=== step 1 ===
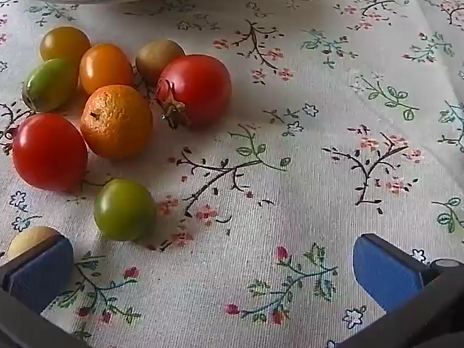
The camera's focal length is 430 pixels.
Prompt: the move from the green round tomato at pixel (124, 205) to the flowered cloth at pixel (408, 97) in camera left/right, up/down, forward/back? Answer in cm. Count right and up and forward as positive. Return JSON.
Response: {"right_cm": 16, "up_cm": 5, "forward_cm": 8}

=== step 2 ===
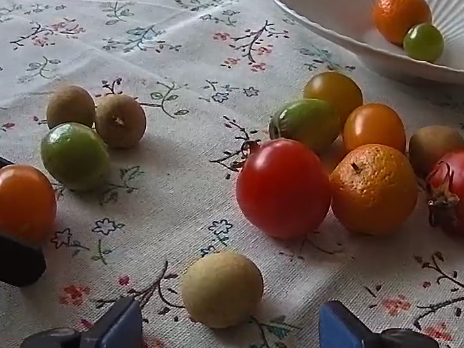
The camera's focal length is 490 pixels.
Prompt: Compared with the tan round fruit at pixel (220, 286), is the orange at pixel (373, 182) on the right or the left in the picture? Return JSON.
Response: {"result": "right"}

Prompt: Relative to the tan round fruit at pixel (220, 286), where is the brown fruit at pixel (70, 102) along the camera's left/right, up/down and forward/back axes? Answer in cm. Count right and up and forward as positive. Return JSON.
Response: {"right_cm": -7, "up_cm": 7, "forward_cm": 7}

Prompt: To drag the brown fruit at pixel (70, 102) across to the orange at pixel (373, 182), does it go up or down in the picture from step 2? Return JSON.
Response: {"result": "down"}

